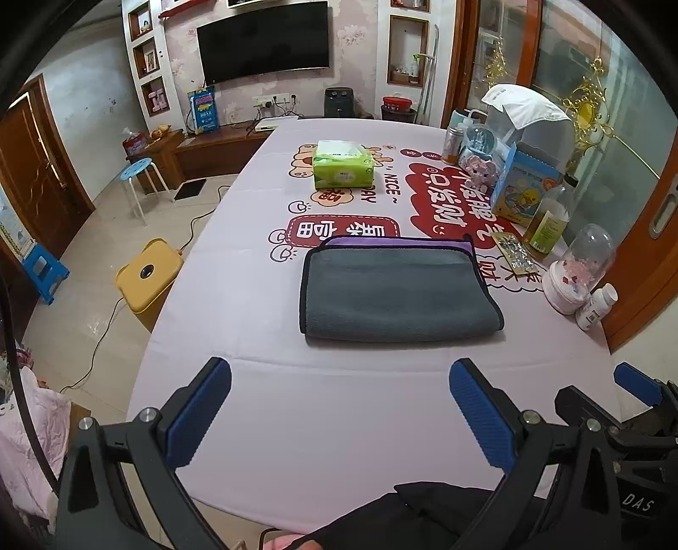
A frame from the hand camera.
what is distance of the pink-covered worktop at (339,423) to the camera
Measure in cm. Return JSON.

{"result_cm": 28.9}

Distance from camera: which is greater, pixel (510,163) or pixel (340,479)? Return JSON.

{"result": "pixel (510,163)"}

I'd like the distance from the camera to pixel (365,314). Measure in cm. Return JSON.

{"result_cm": 36.0}

Where along the depth axis is pixel (410,189), counting from the camera in cm? Return JSON.

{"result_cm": 57.1}

What's the depth to pixel (343,269) in cm? Return JSON.

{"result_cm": 41.4}

In this image, is pixel (223,425) over 16 cm away from the camera? Return JSON.

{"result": true}

Find the depth of pixel (167,469). Measure in cm. Return JSON.

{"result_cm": 4.4}

Checking: how far is pixel (343,269) from the pink-covered worktop at (339,423) in cm? Return JSON.

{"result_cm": 23.3}

